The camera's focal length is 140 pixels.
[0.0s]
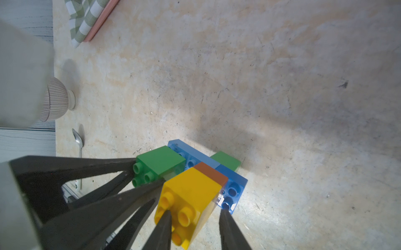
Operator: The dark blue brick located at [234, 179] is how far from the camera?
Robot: 12.6 centimeters.
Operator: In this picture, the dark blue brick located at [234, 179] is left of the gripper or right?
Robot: Right.
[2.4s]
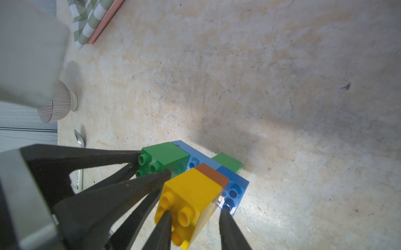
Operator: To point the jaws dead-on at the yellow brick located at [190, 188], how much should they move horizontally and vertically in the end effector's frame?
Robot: Left by 0.5 centimeters / up by 1.7 centimeters.
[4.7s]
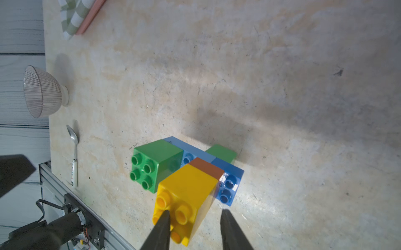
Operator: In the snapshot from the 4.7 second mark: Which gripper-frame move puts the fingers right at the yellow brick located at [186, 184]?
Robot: Left by 0.8 centimeters / up by 1.7 centimeters / forward by 0.7 centimeters.
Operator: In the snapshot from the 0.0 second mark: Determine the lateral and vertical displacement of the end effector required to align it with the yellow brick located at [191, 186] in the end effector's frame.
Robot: Left by 0.5 centimeters / up by 1.6 centimeters.
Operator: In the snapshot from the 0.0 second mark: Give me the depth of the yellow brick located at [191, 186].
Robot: 9.3 centimeters.
